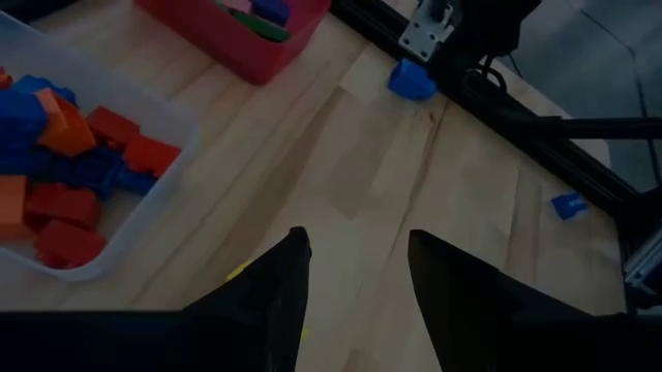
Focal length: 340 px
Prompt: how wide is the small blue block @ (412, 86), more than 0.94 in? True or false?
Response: True

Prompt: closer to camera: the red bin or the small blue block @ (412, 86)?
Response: The red bin

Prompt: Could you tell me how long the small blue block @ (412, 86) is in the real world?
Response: About 2.5 in

